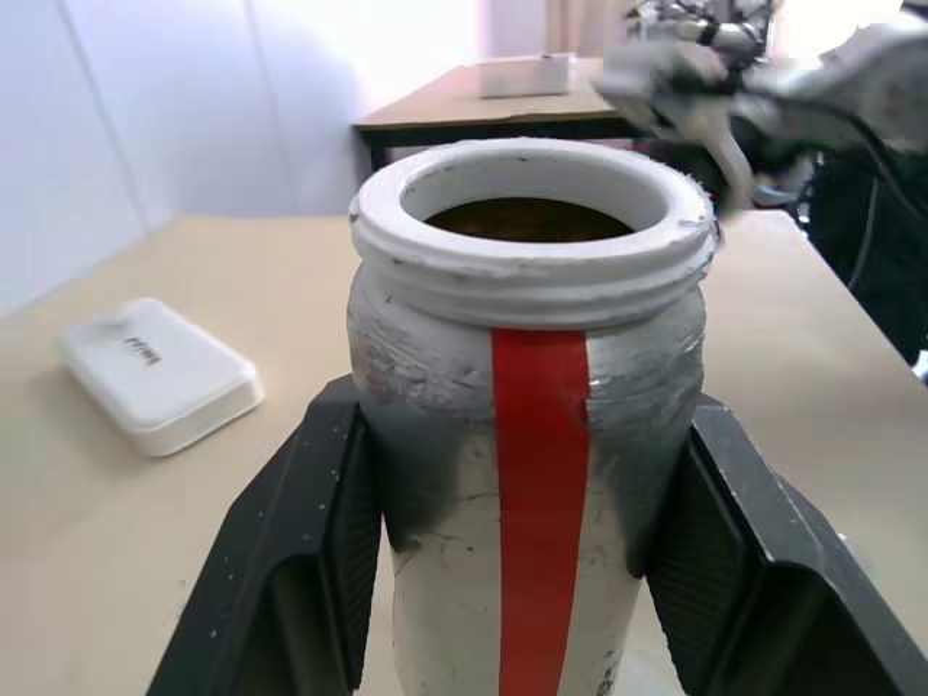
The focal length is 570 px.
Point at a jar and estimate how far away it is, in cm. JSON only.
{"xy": [527, 370], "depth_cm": 5.8}
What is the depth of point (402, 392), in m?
0.063
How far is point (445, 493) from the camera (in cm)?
6.7
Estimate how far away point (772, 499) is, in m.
0.061
